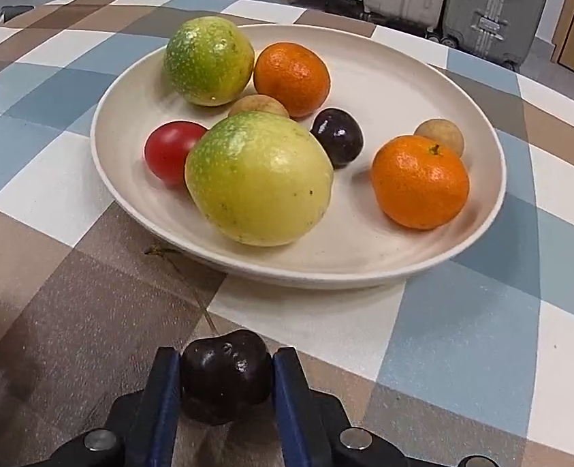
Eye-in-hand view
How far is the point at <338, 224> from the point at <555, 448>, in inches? Close to 5.6 in.
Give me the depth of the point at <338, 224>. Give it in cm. Its depth is about 19.2 cm.
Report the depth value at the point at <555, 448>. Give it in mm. Roughly 131 mm.
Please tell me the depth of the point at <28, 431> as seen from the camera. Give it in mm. 119 mm.
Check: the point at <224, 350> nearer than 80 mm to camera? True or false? false
